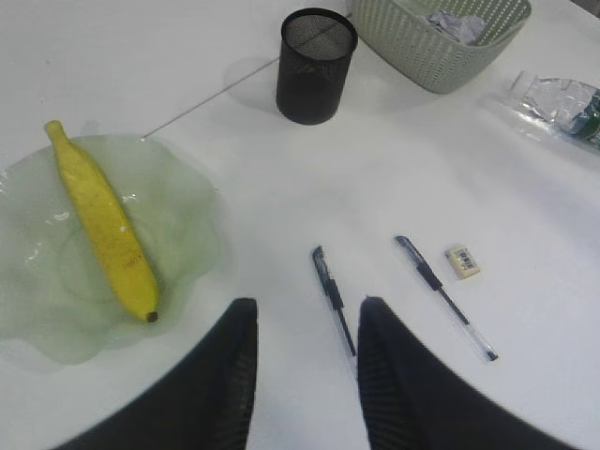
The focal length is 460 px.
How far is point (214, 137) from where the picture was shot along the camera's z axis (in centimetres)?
53.7

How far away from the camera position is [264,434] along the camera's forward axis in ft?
1.284

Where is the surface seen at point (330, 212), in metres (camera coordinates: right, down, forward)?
(0.032, 0.003, 0.505)

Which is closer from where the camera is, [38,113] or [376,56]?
[38,113]

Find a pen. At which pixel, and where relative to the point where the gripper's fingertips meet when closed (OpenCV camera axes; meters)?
(335, 298), offset (0.031, 0.055, 0.329)

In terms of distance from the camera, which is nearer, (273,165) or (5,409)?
(5,409)

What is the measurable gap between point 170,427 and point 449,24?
2.322 ft

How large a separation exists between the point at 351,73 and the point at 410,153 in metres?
0.142

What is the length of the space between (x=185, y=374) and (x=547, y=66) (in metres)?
0.727

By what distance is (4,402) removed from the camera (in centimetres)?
38.2

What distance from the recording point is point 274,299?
45.0 centimetres

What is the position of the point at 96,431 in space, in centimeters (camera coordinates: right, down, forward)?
(-2.9, 3.1, 6.5)

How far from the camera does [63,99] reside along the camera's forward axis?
0.540m

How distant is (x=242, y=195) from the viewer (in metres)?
0.503

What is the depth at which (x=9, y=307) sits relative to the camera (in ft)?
1.294

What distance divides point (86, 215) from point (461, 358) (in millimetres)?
378

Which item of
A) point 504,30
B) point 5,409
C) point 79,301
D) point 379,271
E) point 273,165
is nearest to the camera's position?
point 5,409

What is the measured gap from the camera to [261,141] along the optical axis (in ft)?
1.777
